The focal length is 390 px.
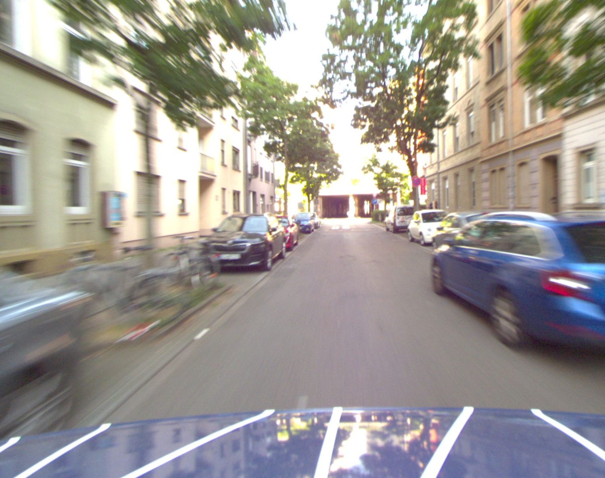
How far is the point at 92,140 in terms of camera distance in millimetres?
10912

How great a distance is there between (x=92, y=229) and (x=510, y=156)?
56.9 ft

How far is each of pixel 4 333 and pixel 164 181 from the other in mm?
13275

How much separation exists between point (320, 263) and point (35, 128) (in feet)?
26.2

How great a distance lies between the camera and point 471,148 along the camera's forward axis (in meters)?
22.9

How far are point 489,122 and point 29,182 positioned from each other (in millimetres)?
20283

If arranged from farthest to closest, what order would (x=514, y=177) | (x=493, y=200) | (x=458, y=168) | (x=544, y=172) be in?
1. (x=458, y=168)
2. (x=493, y=200)
3. (x=514, y=177)
4. (x=544, y=172)

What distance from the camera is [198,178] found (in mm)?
18926

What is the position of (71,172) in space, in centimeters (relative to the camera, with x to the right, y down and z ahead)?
(-636, -187, 1139)

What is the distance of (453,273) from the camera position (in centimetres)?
563

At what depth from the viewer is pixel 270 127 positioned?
23147 millimetres

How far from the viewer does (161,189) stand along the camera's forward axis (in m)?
14.9

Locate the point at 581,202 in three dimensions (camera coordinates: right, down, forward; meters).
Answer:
(9.77, -1.25, 12.50)

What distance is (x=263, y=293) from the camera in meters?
8.38

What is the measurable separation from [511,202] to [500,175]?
89.0 inches

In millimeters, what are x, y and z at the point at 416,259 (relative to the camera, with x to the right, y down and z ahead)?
(3998, 696, 12978)

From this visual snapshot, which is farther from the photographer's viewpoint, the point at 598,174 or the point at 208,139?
the point at 208,139

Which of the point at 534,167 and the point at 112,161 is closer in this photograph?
the point at 112,161

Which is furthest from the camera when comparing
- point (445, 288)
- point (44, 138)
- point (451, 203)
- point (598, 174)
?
point (451, 203)

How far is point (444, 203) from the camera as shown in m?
30.1

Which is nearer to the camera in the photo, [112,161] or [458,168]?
[112,161]

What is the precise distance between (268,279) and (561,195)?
37.8 feet

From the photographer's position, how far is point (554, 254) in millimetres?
3472
